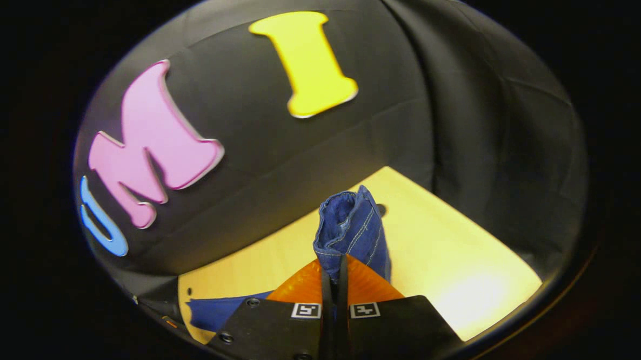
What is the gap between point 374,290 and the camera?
7.5 centimetres

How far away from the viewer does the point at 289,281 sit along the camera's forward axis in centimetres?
9.0

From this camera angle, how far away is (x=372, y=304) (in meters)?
0.06

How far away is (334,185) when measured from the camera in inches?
20.63

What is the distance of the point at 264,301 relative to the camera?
5.9 cm

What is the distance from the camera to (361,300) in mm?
66

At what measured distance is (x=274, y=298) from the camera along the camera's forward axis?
0.07 m

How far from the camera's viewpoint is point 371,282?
85mm

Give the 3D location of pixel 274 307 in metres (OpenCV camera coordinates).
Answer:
(-0.022, 0.064, 0.055)

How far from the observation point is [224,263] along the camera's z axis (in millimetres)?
459
